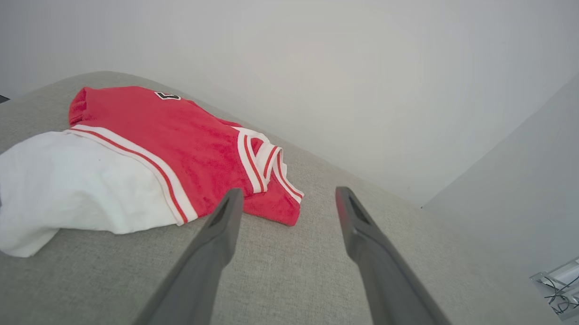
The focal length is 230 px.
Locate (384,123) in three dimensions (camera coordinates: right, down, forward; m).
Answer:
(0.248, -0.101, 0.598)

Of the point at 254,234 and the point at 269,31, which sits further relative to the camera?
the point at 269,31

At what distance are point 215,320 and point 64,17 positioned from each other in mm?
652

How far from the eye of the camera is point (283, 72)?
20.40 inches

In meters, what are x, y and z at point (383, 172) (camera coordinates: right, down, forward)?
(0.282, 0.031, 0.695)

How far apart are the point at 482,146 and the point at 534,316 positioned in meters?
0.46

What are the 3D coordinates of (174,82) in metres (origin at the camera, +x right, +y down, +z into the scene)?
(-0.267, -0.185, 0.530)

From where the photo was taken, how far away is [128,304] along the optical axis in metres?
0.16

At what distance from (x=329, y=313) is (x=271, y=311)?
5.7 cm

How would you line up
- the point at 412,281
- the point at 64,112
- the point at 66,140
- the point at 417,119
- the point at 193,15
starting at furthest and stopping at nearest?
the point at 417,119 > the point at 193,15 > the point at 64,112 > the point at 66,140 > the point at 412,281

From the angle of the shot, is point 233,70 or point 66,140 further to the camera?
point 233,70

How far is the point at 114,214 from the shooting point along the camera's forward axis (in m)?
0.17

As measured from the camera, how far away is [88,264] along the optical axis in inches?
6.42

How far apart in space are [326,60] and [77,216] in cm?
49.0

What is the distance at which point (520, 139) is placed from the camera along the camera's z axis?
63.9cm

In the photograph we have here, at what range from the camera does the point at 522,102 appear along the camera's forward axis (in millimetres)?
568

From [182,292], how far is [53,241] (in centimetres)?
17.6

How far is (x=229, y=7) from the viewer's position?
0.44 metres

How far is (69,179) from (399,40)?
0.57 metres

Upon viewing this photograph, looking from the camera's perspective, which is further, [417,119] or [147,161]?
[417,119]

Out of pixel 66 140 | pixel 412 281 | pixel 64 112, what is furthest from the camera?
pixel 64 112

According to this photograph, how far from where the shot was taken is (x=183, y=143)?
230 mm

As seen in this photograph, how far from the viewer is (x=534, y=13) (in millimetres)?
434
